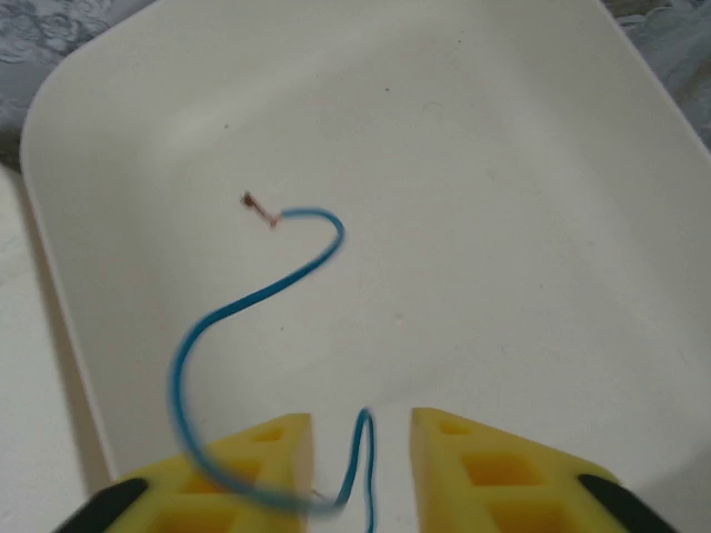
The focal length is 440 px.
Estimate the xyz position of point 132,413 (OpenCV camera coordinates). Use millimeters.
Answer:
(-99, 65, 190)

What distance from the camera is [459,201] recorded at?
233mm

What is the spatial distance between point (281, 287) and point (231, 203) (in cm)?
6.1

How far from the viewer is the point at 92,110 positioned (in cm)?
22.1

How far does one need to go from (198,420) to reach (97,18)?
8.05 inches

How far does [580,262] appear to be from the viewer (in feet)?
0.716

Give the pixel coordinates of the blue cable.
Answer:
(241, 303)

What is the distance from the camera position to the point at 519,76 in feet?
0.746

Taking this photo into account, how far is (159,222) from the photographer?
0.845 feet

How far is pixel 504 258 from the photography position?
0.738ft

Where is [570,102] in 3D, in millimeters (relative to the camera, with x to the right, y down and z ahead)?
(100, -77, 201)

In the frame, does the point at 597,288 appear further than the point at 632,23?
No

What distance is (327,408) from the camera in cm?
22.9

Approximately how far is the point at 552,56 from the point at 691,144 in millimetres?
77

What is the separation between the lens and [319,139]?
0.254 meters

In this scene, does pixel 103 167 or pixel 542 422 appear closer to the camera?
pixel 542 422

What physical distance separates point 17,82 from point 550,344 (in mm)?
297

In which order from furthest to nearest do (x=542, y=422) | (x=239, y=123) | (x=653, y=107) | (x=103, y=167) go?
(x=239, y=123) > (x=103, y=167) > (x=542, y=422) > (x=653, y=107)
